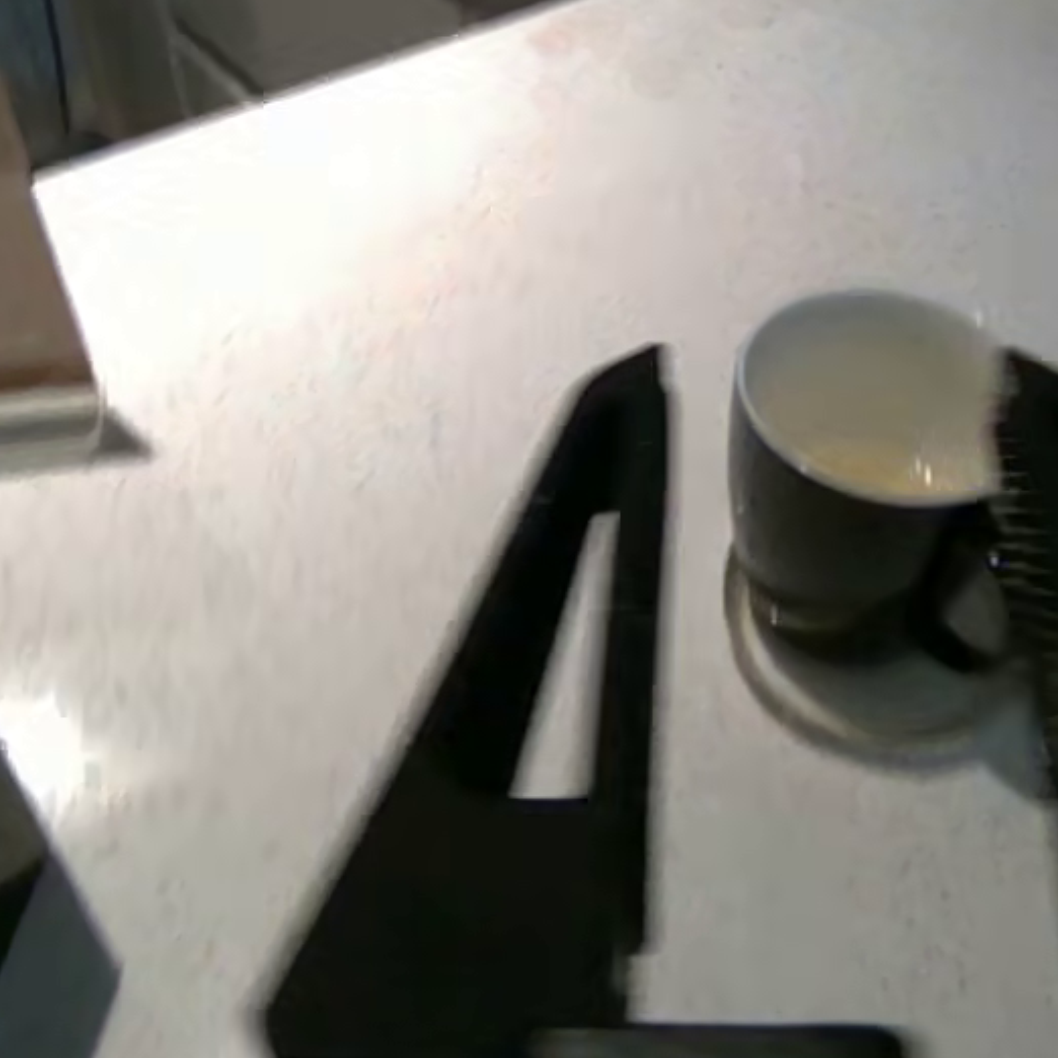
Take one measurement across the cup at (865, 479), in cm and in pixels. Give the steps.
True span ~ 11.2 cm
Edges: (864, 648), (867, 290)
Span in pixels = sqrt((867 - 864)**2 + (648 - 290)**2) = 358 px
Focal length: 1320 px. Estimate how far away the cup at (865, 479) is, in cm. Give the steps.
Depth = focal length * true span / span in pixels = 1320 * 11.2 / 358 = 41.3 cm
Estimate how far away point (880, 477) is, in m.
0.391
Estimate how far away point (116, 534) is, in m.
0.448
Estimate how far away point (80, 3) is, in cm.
172.4
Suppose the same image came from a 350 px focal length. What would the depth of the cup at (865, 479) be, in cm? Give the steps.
Depth = focal length * true span / span in pixels = 350 * 11.2 / 358 = 10.9 cm
